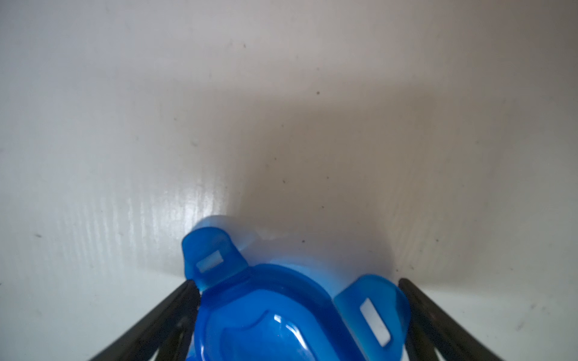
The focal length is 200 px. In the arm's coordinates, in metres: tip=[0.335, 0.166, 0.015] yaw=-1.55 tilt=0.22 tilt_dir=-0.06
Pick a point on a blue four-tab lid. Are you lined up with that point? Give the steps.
Blue four-tab lid: pixel (269, 315)
Going straight down, the gripper lands at: (295, 291)
Gap right in the image ≈ -0.011 m
Gap up in the image ≈ -0.004 m
Image right, in the arm's axes = (cos(yaw), sin(yaw)) = (cos(-1.55), sin(-1.55)) = (0.021, -1.000)
Image up, in the arm's axes = (-sin(yaw), cos(yaw)) = (1.000, 0.021)
Move = gap right × image right + gap up × image up = -0.011 × (0.021, -1.000) + (-0.004) × (1.000, 0.021) = (-0.004, 0.011) m
Target = tip + move = (0.335, 0.166) + (-0.004, 0.011) = (0.331, 0.177) m
Distance to move = √((-0.004)² + 0.011²) = 0.012 m
Lined up (within 0.02 m)? 0.012 < 0.02, so yes
